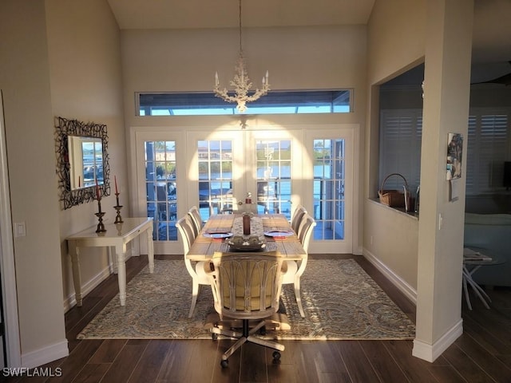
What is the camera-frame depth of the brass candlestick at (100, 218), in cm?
418.8
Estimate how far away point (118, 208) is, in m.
4.723
